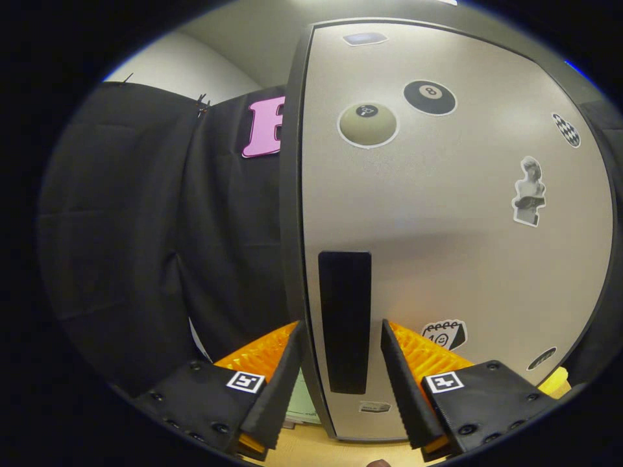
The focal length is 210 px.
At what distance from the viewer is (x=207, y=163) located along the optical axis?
0.707 meters

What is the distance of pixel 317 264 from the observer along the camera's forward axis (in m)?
0.138

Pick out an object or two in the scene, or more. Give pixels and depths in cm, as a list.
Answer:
- black vertical handle [345, 321]: 13.3 cm

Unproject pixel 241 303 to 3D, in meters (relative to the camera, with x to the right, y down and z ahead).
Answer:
(-0.240, 0.258, 0.637)

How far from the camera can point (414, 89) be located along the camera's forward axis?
0.114m

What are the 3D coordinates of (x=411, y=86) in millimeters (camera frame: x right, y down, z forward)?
(74, -138, 115)

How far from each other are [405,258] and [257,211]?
57.1 centimetres

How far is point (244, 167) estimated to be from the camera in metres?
0.660

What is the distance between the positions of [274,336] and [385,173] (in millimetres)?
135

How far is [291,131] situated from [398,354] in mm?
181

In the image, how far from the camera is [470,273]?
0.354 feet

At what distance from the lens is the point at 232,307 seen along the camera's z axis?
0.643 m

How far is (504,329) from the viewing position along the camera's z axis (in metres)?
0.099

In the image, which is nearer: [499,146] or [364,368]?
[499,146]

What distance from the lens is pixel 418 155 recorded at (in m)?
0.114

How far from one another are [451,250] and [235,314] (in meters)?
0.707

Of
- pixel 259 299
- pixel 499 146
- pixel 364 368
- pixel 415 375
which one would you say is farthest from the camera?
pixel 259 299

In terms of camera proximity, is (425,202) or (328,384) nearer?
(425,202)
